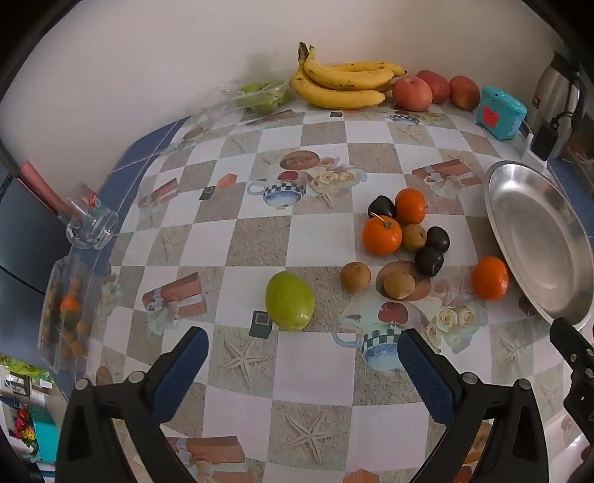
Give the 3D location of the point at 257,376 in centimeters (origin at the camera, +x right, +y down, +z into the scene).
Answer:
(-3.7, 9.9, 17.6)

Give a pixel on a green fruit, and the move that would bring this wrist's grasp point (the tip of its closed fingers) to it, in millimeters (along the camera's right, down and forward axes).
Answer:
(290, 300), offset (-8, -6, 36)

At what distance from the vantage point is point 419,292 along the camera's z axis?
18.3 centimetres

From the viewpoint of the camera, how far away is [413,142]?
26.5cm

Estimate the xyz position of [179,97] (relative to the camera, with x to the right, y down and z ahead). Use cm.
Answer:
(-31.5, -42.7, 41.4)

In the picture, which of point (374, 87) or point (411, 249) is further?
point (374, 87)

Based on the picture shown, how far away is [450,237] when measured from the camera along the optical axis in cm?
19.8

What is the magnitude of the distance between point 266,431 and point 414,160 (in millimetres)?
342

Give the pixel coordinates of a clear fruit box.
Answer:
[67,312]

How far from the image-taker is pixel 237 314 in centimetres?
20.5

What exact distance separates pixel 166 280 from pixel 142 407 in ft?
0.728

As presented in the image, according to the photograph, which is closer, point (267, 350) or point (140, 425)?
point (140, 425)

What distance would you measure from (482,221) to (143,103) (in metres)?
0.795

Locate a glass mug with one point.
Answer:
[89,217]

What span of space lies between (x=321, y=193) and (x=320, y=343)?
16.2 centimetres

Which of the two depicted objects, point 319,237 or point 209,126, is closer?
point 319,237

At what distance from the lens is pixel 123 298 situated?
0.791ft

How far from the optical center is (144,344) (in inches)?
8.14

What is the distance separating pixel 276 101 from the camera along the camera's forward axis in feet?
1.132

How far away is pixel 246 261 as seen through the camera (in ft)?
0.751
